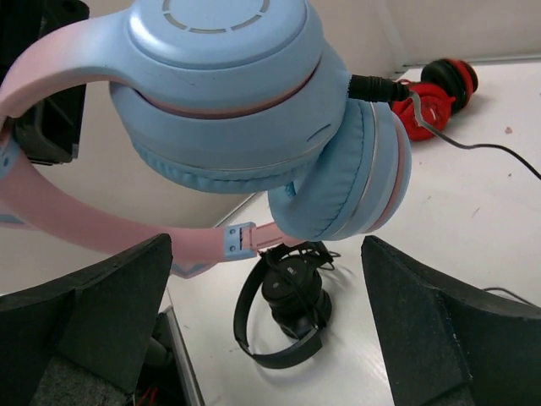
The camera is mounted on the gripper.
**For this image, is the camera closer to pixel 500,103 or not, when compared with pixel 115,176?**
Yes

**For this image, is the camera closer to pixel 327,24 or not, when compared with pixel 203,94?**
No

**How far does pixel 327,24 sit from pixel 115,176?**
0.553 m

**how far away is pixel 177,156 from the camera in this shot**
0.108 m

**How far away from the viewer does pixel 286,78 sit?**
0.097 m

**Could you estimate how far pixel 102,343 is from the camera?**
0.094 m

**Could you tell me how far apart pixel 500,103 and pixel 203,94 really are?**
0.556 m

